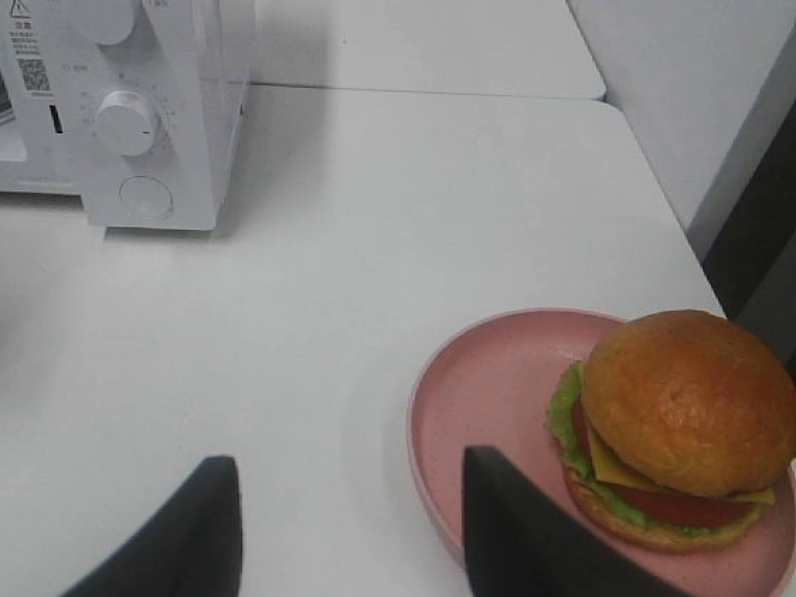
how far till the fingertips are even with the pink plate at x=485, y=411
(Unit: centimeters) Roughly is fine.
~27 centimeters.

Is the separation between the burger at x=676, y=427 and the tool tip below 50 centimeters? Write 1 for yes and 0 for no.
1

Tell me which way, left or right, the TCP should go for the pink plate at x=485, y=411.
Right.

